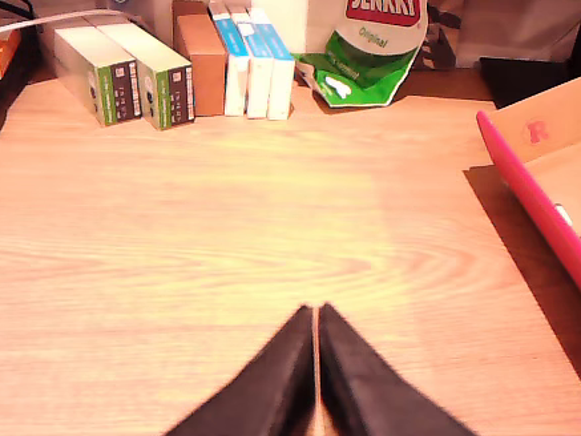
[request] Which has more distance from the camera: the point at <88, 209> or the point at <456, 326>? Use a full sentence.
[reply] Of the point at <456, 326> and the point at <88, 209>, the one with the larger depth is the point at <88, 209>.
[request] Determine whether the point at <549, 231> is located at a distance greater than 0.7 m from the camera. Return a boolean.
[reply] False
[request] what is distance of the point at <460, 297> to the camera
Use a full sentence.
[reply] From the lens, the point at <460, 297> is about 0.326 m away.
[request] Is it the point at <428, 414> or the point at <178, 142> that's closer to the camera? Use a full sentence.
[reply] The point at <428, 414> and the point at <178, 142> differ in depth, and the closer of them is the point at <428, 414>.
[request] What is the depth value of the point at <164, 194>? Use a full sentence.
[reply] The depth of the point at <164, 194> is 0.395 m.
